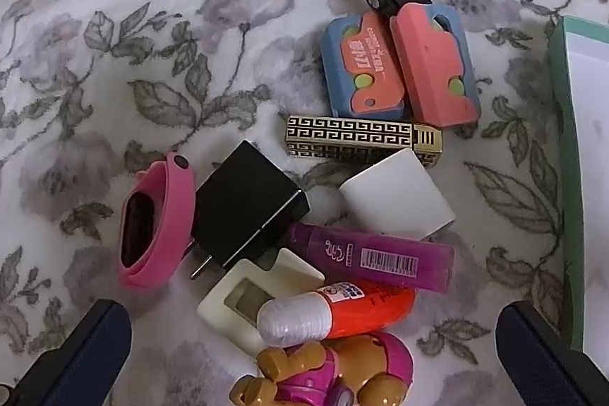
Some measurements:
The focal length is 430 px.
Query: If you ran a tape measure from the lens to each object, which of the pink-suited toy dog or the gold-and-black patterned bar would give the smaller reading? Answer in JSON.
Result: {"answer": "the pink-suited toy dog"}
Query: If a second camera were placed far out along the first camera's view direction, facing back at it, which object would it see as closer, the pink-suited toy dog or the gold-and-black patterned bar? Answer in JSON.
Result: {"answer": "the gold-and-black patterned bar"}
